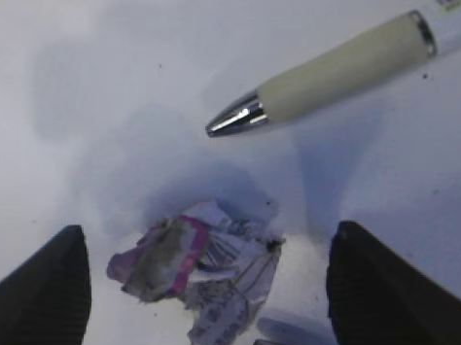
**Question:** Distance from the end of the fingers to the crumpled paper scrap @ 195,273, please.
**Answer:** I'd put it at 0.012 meters.

